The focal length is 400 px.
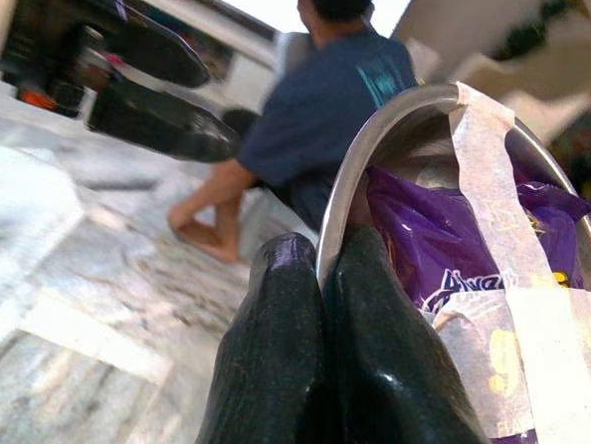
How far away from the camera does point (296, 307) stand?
0.07 metres

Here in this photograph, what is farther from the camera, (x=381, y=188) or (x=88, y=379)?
(x=88, y=379)

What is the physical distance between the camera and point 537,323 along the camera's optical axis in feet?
0.37

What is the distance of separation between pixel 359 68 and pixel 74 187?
82.0cm

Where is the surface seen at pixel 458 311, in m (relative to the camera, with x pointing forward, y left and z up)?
(0.106, -0.042, -0.023)

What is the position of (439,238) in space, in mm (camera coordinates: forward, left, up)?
(114, -40, -5)

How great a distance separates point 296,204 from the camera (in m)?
0.93

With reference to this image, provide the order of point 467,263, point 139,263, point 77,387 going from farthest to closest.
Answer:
point 139,263 → point 77,387 → point 467,263

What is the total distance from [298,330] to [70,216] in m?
1.13

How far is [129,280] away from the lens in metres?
0.97

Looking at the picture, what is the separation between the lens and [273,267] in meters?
0.07

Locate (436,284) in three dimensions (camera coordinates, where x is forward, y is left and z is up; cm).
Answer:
(10.9, -3.8, -1.7)

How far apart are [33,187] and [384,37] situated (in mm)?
949

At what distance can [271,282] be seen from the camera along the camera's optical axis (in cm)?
7.0

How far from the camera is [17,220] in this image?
96.3cm

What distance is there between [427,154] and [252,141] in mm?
779

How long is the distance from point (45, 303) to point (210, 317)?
36.0 centimetres

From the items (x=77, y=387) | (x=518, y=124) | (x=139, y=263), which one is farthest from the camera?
(x=139, y=263)

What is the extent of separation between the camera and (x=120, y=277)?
3.181ft

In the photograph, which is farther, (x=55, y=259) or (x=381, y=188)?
(x=55, y=259)

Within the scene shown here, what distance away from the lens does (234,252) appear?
1118mm

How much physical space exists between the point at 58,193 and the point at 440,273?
117.3 centimetres
